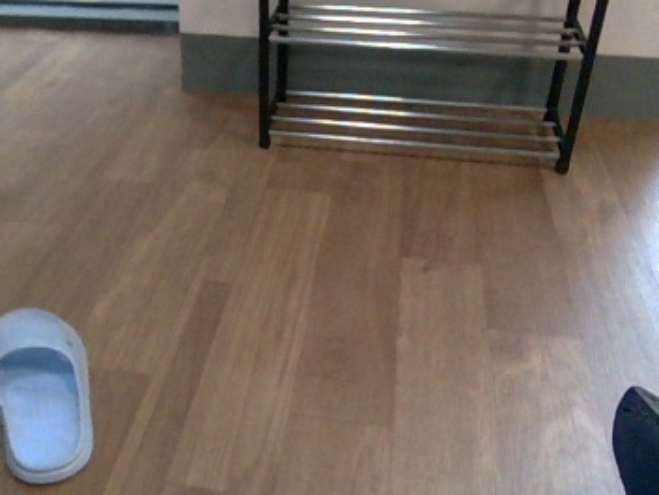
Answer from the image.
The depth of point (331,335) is 87.1 centimetres.
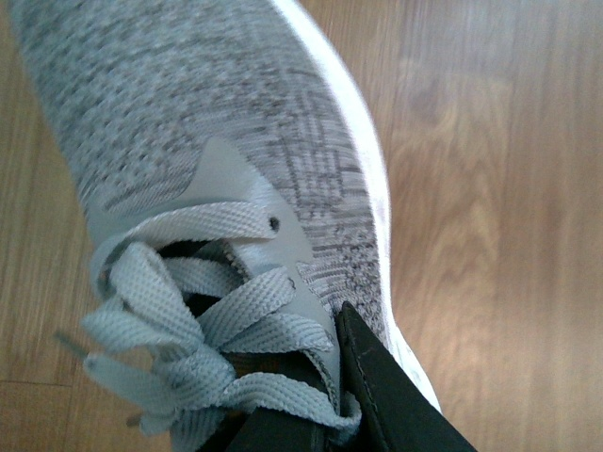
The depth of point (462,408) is 28.7 centimetres.
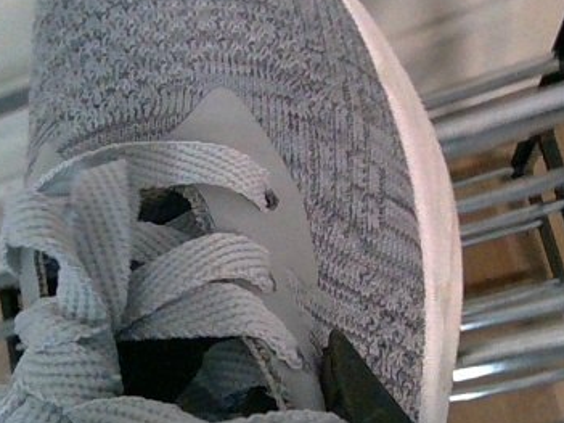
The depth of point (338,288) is 10.6 centimetres.
